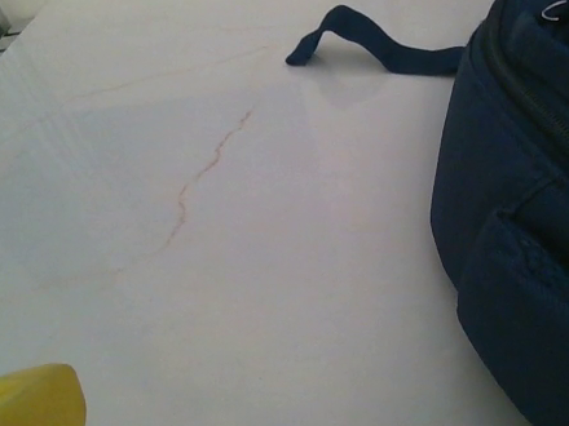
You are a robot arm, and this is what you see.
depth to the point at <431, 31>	30 centimetres
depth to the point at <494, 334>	13 centimetres
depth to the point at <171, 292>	21 centimetres
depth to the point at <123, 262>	22 centimetres
